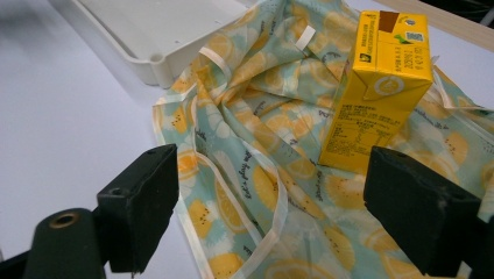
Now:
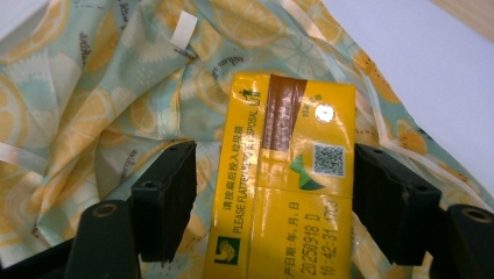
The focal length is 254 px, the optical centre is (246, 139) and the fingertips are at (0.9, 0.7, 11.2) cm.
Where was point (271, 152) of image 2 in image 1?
[383, 32]
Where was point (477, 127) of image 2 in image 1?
out of view
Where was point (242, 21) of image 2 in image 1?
[342, 34]
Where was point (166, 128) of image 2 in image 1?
[288, 87]
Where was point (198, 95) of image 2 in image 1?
[311, 72]
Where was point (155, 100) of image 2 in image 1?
[283, 71]
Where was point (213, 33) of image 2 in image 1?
[325, 37]
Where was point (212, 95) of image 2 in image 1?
[319, 74]
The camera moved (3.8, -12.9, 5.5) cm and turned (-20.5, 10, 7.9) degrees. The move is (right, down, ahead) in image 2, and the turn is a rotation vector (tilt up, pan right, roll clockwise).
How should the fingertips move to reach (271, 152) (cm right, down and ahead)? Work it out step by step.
Same point in image 1: (383, 32)
Lens distortion: small
Without the rotation = (383, 32) rotated by (20.5, -10, -7.9) degrees = (332, -105)
Disparity in y = -105 - 152 = -257 px
Pixels from centre = -105 - 139 = -244 px
Depth = (focal length * move down - pixels from centre * move ahead) / disparity = (254 * (-12.9) - (-244) * 5.5) / (-257) = (-3276.6 - (-1342)) / (-257) = -1934.6 / (-257) = 7.5 cm
Right of the camera = (x - centre x) * depth / focal length = (271 - 246) * 7.5 / 254 = 0.7 cm
Down from the camera = (y - centre y) * depth / focal length = (152 - 139) * 7.5 / 254 = 0.4 cm
Offset = (right, down, depth) - fingertips = (0.7, 0.4, 7.5) - (0.9, 0.7, 11.2) = (-0.2, -0.3, -3.7) cm
Between the fingers? maybe
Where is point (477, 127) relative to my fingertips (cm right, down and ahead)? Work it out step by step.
Same point in image 1: out of view, so can't triangulate
Depth by eye: about 19.9 cm
Right of the camera = (x - centre x) * depth / focal length = (477 - 246) * 19.9 / 254 = 18.1 cm
Down from the camera = (y - centre y) * depth / focal length = (127 - 139) * 19.9 / 254 = -0.9 cm
Offset = (right, down, depth) - fingertips = (18.1, -0.9, 19.9) - (0.9, 0.7, 11.2) = (17.2, -1.6, 8.7) cm
Between the fingers? no
